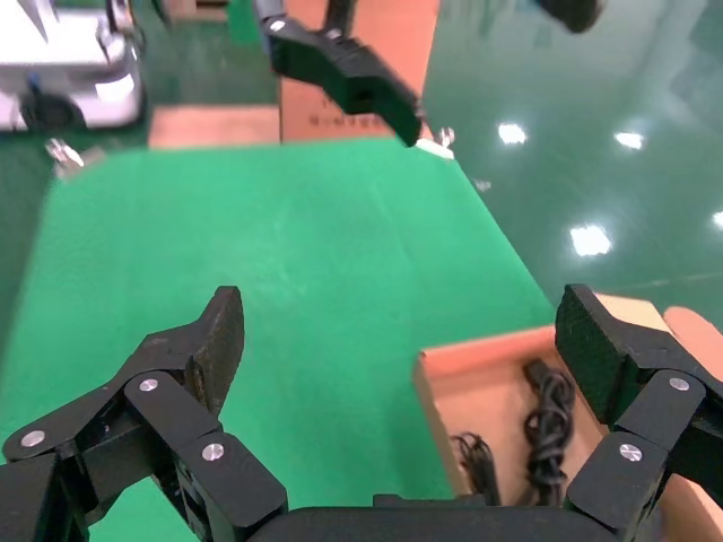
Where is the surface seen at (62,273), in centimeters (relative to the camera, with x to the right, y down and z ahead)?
(-33.5, 0.3, 55.7)

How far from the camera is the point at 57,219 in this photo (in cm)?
61.9

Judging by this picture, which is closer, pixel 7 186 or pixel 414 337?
pixel 414 337

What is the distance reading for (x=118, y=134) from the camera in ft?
6.188

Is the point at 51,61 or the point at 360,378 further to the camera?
the point at 51,61

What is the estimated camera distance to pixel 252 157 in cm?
75.0

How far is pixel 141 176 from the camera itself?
694 mm

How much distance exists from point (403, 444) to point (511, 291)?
24.8cm

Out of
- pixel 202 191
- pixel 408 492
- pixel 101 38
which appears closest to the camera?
pixel 408 492

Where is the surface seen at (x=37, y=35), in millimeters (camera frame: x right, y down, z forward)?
(-1096, -798, 1686)

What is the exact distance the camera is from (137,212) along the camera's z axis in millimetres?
640

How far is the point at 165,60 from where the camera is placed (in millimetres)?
2231

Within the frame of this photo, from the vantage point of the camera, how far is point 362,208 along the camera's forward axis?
0.690 metres

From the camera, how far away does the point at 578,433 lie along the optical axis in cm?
47.5

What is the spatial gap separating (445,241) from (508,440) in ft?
0.920

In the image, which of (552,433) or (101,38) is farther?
(101,38)

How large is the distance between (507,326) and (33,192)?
67.95 inches

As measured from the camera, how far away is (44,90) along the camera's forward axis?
1.763 metres

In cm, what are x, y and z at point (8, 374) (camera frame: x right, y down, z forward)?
(-33.3, 9.8, 46.6)

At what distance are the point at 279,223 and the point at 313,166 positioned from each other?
140 millimetres

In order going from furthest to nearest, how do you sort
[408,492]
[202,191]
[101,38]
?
1. [101,38]
2. [202,191]
3. [408,492]

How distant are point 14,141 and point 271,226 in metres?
1.742

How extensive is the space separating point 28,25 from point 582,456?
2.045m
